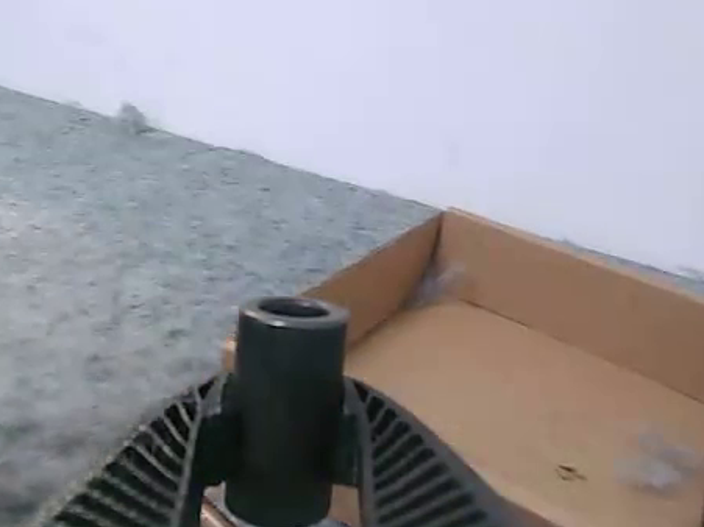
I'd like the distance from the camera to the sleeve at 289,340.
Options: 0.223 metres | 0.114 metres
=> 0.114 metres
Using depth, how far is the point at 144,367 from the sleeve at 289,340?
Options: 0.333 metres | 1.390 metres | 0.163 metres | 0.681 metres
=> 0.163 metres
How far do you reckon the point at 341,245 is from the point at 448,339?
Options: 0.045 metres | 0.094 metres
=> 0.094 metres
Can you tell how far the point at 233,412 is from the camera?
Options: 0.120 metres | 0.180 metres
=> 0.120 metres
